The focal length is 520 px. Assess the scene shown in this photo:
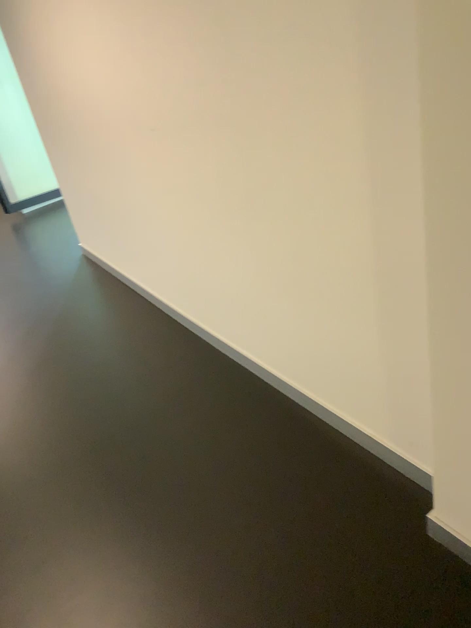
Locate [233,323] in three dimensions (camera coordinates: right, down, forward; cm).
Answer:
(-2, 5, 234)

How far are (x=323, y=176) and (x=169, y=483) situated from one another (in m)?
1.20

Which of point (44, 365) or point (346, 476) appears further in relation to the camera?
point (44, 365)

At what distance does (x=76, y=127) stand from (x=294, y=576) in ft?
8.73

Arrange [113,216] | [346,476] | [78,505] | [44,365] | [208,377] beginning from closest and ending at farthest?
1. [346,476]
2. [78,505]
3. [208,377]
4. [44,365]
5. [113,216]

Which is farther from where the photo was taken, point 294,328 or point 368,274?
point 294,328

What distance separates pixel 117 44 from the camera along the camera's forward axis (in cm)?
216

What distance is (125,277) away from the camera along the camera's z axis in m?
3.58

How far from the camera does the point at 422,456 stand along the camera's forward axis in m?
1.58

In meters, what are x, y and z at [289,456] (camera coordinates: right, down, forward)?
(0.19, 0.52, 1.90)

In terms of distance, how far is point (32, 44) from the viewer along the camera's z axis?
3127 mm

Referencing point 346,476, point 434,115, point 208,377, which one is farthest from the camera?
point 208,377

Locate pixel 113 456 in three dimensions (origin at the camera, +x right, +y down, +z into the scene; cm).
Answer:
(-49, 58, 210)

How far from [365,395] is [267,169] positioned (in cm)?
80

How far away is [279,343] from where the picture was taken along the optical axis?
207 cm

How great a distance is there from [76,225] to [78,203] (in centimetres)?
42

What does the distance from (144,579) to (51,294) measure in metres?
2.52

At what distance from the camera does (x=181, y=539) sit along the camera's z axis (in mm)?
1684

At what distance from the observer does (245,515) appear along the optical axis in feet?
5.62

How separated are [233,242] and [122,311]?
4.57 ft

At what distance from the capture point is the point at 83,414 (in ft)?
7.81

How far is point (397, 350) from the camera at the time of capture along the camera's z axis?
1.50 meters
